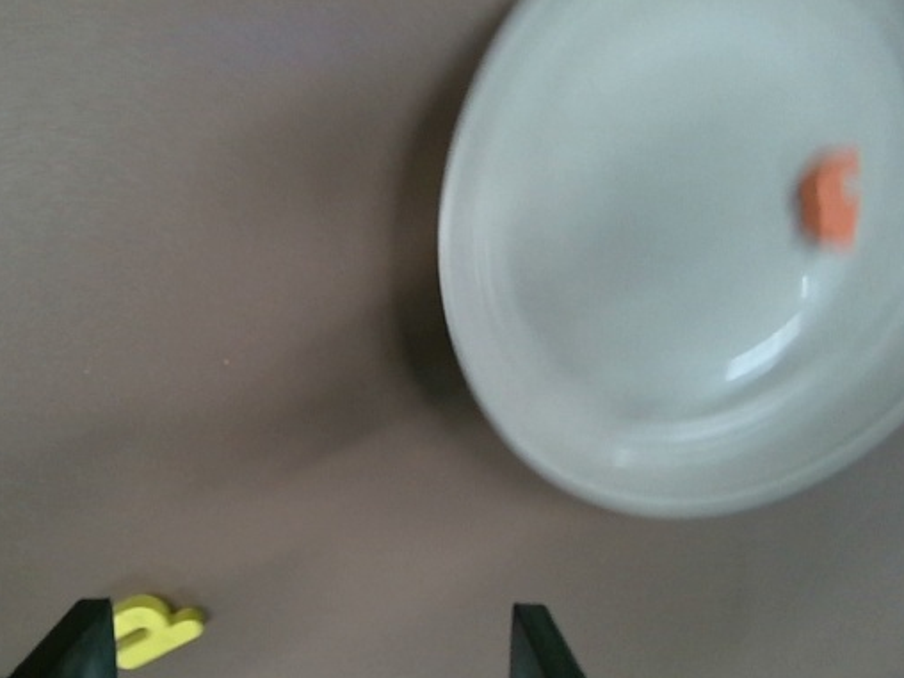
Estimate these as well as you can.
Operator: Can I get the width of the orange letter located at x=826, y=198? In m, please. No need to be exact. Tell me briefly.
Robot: Roughly 0.02 m.
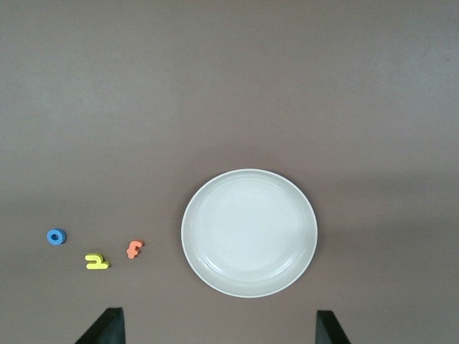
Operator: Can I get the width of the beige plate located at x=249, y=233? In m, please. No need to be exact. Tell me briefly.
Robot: Roughly 0.20 m.
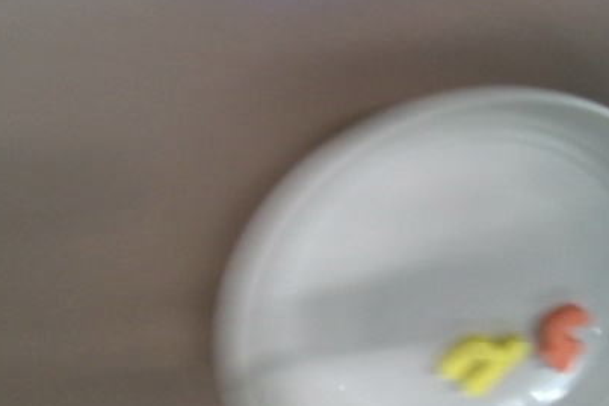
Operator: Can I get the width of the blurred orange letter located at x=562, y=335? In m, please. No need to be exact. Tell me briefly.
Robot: Roughly 0.02 m.
